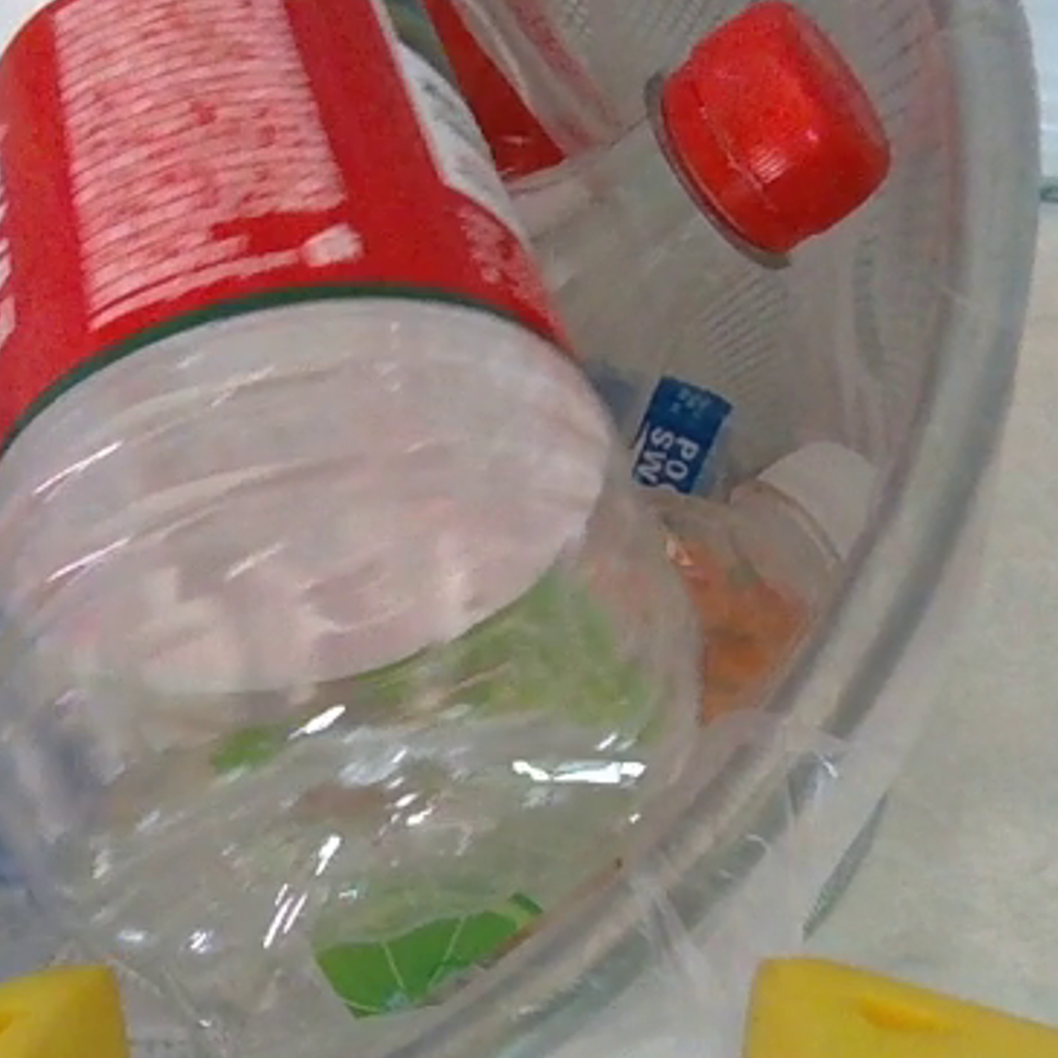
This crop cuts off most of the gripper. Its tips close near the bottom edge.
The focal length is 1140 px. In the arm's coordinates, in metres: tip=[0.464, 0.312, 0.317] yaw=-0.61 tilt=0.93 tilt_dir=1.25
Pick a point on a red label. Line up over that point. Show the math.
Red label: at (204, 146)
Spot straight below the gripper: (518, 1036)
Offset right in the picture ≈ -0.014 m
Offset up in the picture ≈ 0.077 m
Picture right, in the arm's axes = (cos(yaw), sin(yaw)) = (cos(-0.61), sin(-0.61)) = (0.820, -0.573)
Picture up, in the arm's axes = (-sin(yaw), cos(yaw)) = (0.573, 0.820)
Move = offset right × picture right + offset up × picture up = -0.014 × (0.820, -0.573) + 0.077 × (0.573, 0.820) = (0.033, 0.071) m
Target = tip + move = (0.464, 0.312) + (0.033, 0.071) = (0.497, 0.383) m
Distance to move = √(0.033² + 0.071²) = 0.078 m
Lined up to begin with (within 0.02 m)? 0.078 ≥ 0.02, so no
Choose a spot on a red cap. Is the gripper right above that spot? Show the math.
Red cap: at (769, 123)
Spot straight below the gripper: (518, 1036)
Offset right in the picture ≈ 0.038 m
Offset up in the picture ≈ 0.107 m
Picture right, in the arm's axes = (cos(yaw), sin(yaw)) = (cos(-0.61), sin(-0.61)) = (0.820, -0.573)
Picture up, in the arm's axes = (-sin(yaw), cos(yaw)) = (0.573, 0.820)
Move = offset right × picture right + offset up × picture up = 0.038 × (0.820, -0.573) + 0.107 × (0.573, 0.820) = (0.092, 0.066) m
Target = tip + move = (0.464, 0.312) + (0.092, 0.066) = (0.556, 0.378) m
Distance to move = √(0.092² + 0.066²) = 0.113 m
Lined up (within 0.02 m)? 0.113 ≥ 0.02, so no
